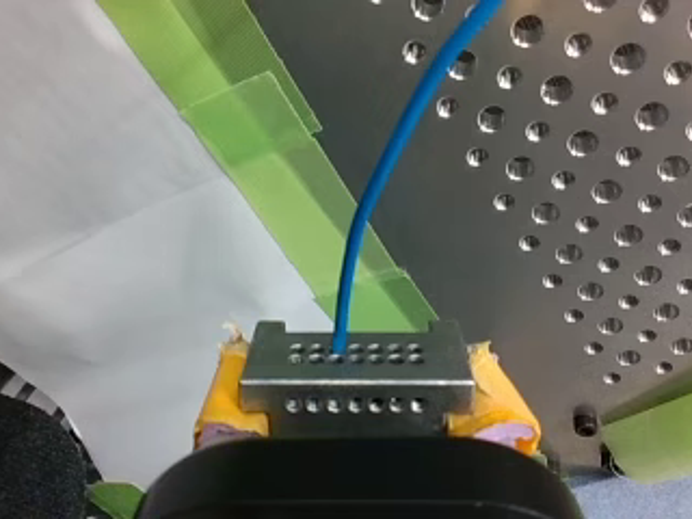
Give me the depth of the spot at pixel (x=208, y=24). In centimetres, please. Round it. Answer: 20 cm
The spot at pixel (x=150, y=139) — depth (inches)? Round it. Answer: 9 in
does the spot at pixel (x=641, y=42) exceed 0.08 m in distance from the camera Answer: yes
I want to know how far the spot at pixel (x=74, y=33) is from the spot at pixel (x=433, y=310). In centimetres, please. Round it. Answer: 16 cm
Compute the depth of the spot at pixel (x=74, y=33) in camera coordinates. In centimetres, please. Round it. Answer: 22 cm
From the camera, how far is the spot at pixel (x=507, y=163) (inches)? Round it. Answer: 8 in
